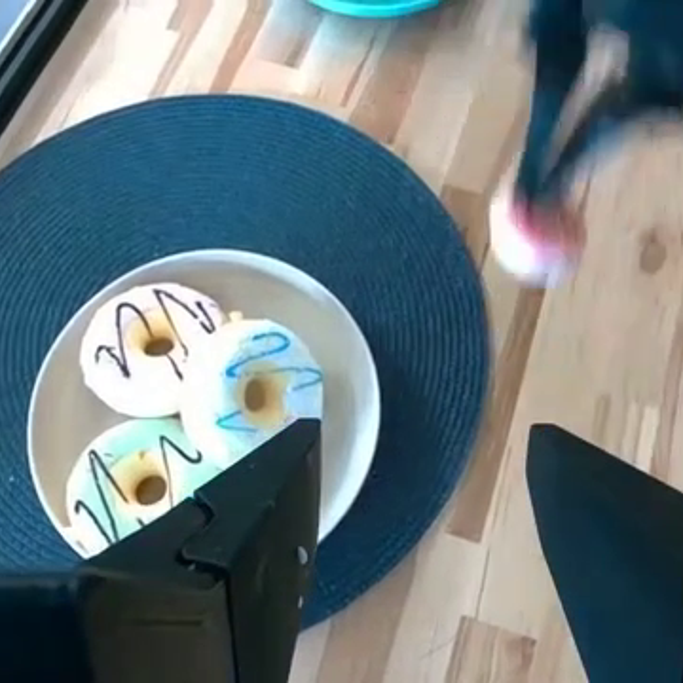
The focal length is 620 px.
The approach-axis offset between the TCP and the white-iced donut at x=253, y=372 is 8.6 inches.
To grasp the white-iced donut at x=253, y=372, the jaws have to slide left.
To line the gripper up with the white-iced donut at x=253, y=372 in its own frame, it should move 3.2 inches to the left and 2.9 inches down.
